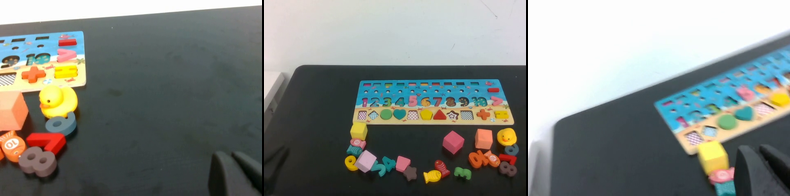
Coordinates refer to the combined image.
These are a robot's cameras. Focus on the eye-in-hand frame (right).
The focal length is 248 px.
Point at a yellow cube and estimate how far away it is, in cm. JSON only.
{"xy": [712, 155], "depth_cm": 38.8}
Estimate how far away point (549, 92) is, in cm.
60.3
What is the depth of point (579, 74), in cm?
60.3
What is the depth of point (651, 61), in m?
0.642
